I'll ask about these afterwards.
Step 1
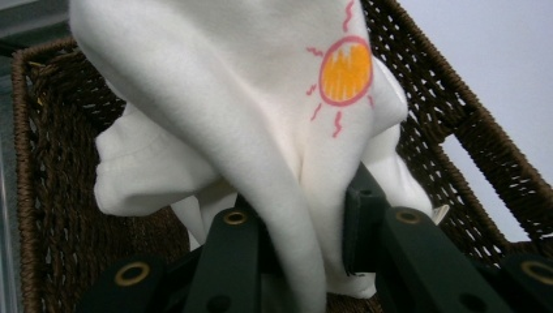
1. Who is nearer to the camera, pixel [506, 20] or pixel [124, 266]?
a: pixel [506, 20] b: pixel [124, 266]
b: pixel [124, 266]
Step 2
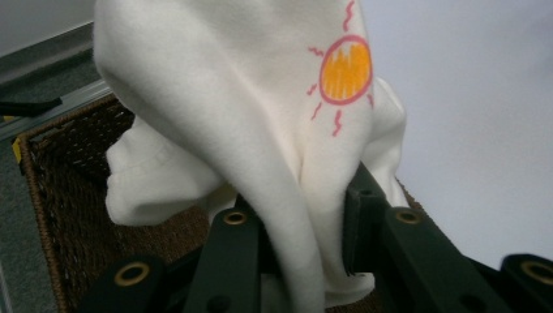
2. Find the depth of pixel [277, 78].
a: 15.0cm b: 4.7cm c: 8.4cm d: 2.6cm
c: 8.4cm
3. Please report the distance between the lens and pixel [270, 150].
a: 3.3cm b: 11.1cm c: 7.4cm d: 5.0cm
c: 7.4cm
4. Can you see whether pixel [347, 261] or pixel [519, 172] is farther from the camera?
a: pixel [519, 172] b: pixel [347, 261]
a: pixel [519, 172]
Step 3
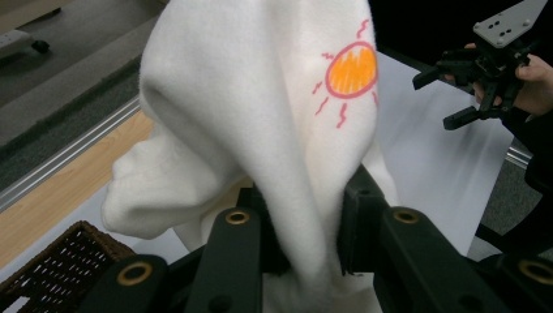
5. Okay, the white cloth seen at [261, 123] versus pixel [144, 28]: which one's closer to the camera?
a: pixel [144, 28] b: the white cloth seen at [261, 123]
b: the white cloth seen at [261, 123]
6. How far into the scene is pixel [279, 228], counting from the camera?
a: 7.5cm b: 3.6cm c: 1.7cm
a: 7.5cm
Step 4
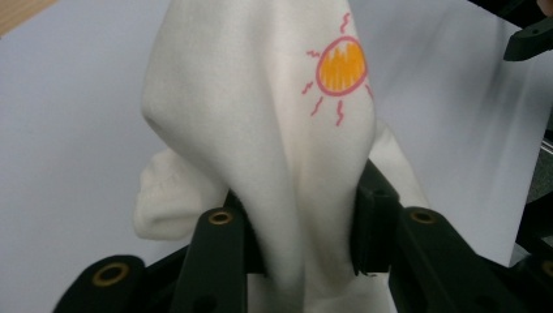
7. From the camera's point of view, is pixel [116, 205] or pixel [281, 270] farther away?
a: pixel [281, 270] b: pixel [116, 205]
b: pixel [116, 205]
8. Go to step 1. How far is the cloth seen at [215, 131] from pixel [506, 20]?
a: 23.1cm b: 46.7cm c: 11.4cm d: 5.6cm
b: 46.7cm
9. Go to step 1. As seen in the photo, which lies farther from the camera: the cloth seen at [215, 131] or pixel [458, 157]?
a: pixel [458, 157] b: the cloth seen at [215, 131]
a: pixel [458, 157]
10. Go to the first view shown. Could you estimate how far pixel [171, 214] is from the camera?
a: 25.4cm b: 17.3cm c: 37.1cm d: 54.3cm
a: 25.4cm
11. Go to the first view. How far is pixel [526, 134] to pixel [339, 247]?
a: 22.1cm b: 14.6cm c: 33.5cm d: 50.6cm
c: 33.5cm
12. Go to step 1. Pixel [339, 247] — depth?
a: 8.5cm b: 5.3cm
a: 8.5cm
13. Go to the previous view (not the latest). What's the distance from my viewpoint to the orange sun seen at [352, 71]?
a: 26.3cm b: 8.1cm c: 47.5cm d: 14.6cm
b: 8.1cm
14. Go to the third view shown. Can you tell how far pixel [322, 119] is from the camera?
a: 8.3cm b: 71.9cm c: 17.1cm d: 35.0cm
a: 8.3cm
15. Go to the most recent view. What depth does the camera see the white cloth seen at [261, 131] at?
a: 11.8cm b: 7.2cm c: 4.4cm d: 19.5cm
b: 7.2cm
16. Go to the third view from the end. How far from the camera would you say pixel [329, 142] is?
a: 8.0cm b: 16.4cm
a: 8.0cm
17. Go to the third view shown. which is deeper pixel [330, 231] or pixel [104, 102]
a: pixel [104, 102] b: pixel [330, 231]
a: pixel [104, 102]
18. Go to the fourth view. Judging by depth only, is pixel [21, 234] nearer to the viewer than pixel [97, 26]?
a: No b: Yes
b: Yes
